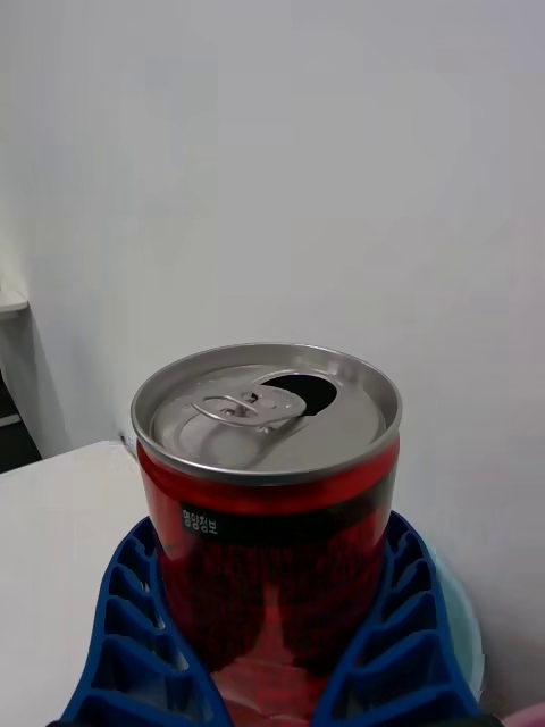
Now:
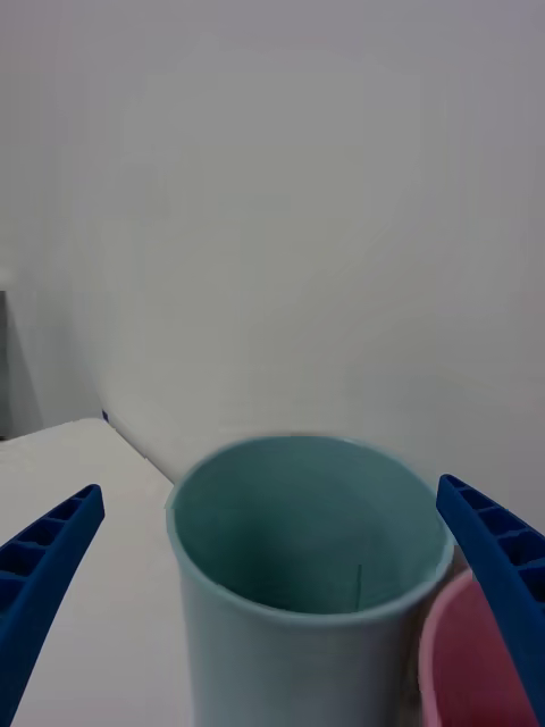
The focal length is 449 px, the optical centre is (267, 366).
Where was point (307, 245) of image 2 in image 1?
[311, 293]
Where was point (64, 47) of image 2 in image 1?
[64, 65]
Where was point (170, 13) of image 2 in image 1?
[163, 29]
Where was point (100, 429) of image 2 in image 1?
[112, 456]
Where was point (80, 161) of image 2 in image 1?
[83, 183]
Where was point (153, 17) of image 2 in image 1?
[146, 34]
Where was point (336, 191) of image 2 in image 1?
[343, 235]
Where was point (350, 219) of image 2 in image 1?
[359, 268]
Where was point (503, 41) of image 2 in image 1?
out of view
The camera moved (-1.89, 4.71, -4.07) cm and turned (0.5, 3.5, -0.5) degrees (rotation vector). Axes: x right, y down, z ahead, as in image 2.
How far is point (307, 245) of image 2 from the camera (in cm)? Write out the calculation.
In image 1: (311, 293)
Lens distortion: small
With the camera's turn undone = (311, 293) rotated by (-0.5, -3.5, 0.5) degrees = (284, 298)
Parallax in y = 298 - 245 = 53 px
Pixels from centre = 298 - 366 = -68 px
Depth = (focal length · move down - pixels from centre · move ahead) / parallax = (449 · 4.71 - (-68) · (-4.07)) / 53 = (2114.79 - 276.76) / 53 = 1838.03 / 53 = 34.7 cm
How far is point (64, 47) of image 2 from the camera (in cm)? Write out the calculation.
In image 1: (64, 65)
Lens distortion: too large to triangulate
Estimated depth ≈ 61.2 cm
